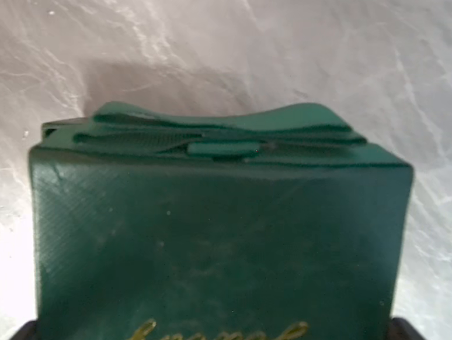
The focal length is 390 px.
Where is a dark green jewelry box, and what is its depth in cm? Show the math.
Location: (222, 231)
Opposite edges: (39, 289), (393, 289)
Size in the image = 393 - 39 = 354 px
True size: about 8.0 cm
Depth = focal length * true size / size in the image = 390 * 8.0 / 354 = 8.8 cm
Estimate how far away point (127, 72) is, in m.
0.174
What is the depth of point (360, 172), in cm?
8.6
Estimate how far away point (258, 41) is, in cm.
16.8
